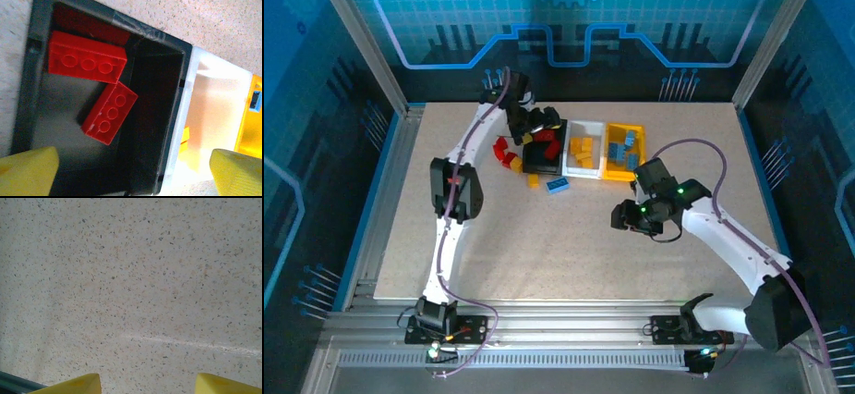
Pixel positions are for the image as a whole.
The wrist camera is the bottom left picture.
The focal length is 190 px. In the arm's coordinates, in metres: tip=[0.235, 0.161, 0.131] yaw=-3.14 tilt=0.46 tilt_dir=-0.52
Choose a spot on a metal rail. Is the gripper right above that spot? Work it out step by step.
Metal rail: pixel (15, 381)
Spot straight below the gripper: (193, 318)
Gap right in the picture ≈ -0.341 m
Gap up in the picture ≈ -0.165 m
Picture right, in the arm's axes = (cos(yaw), sin(yaw)) = (cos(-3.14), sin(-3.14)) = (-1.000, -0.002)
Picture up, in the arm's axes = (-sin(yaw), cos(yaw)) = (0.002, -1.000)
Move = gap right · picture right + gap up · picture up = -0.341 · (-1.000, -0.002) + (-0.165) · (0.002, -1.000) = (0.341, 0.166) m
Target = tip + move = (0.235, 0.161) + (0.341, 0.166) = (0.576, 0.327) m
Length of the move = √(0.341² + 0.166²) = 0.379 m
Lined up (within 0.02 m)? 0.379 ≥ 0.02, so no
